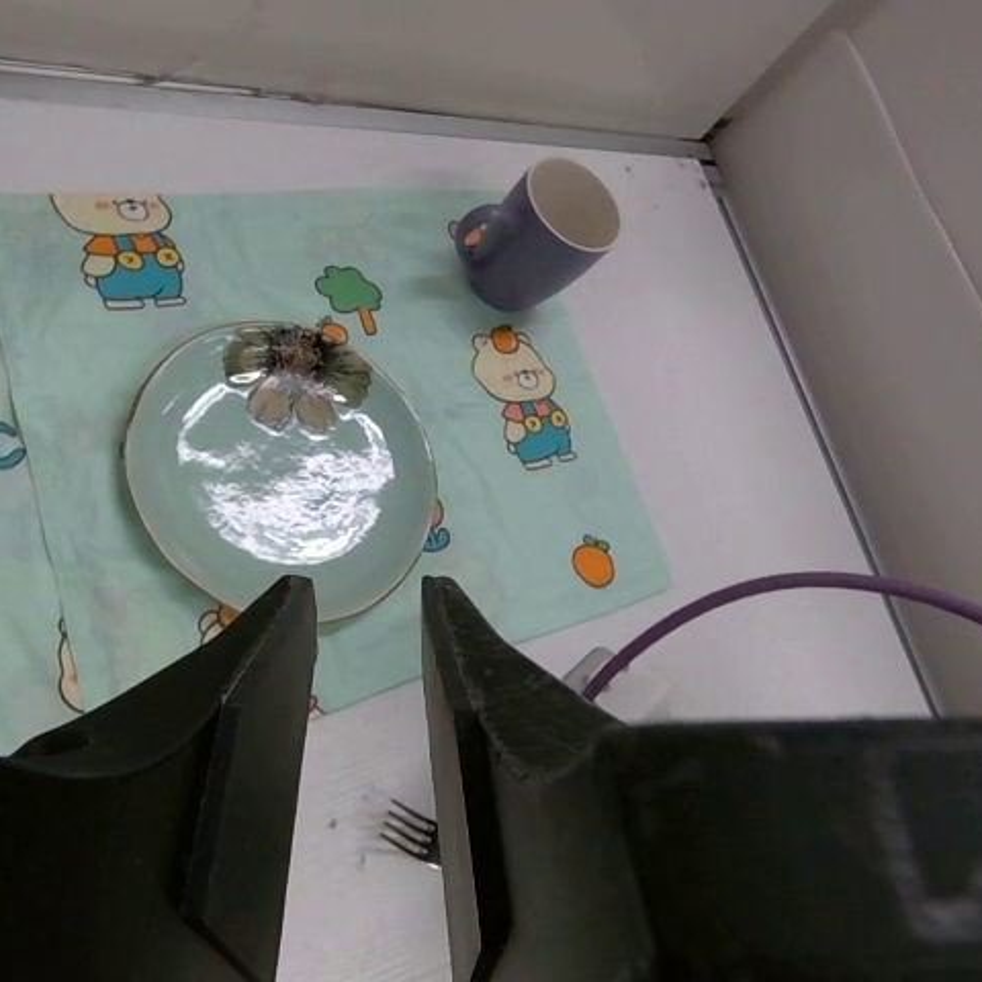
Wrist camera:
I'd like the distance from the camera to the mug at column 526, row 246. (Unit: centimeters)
approx. 56.5 cm
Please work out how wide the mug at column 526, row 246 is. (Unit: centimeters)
approx. 7.8 cm
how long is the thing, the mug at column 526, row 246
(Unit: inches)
approx. 4.6 in
